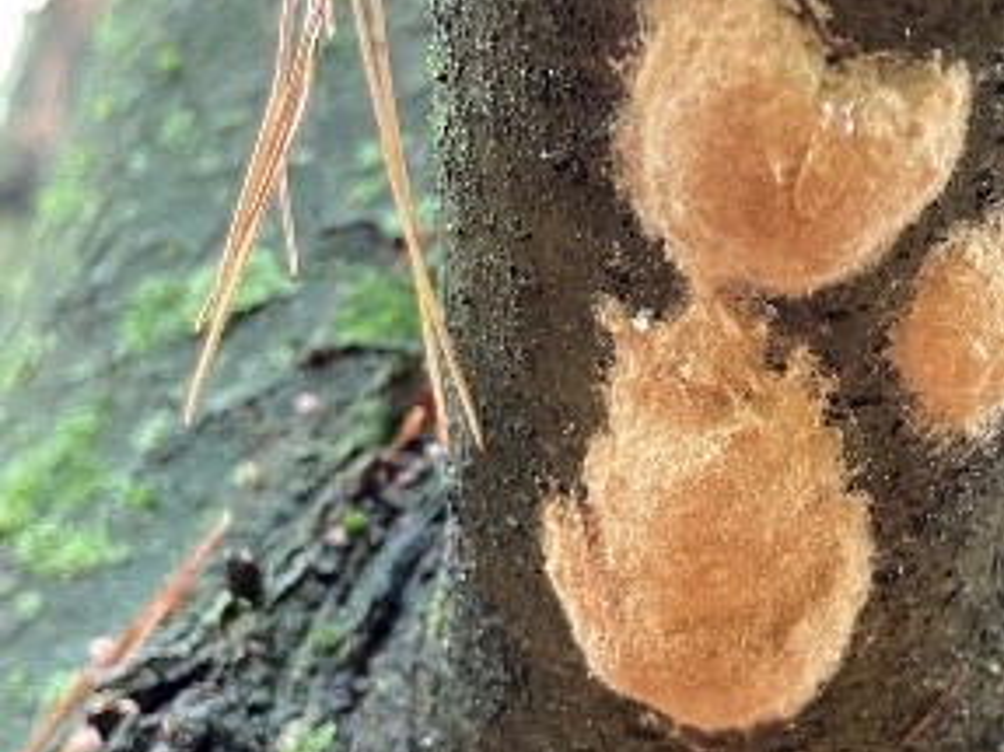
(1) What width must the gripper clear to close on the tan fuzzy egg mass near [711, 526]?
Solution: 1 inch
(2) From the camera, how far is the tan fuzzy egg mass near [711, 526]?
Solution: 10 inches
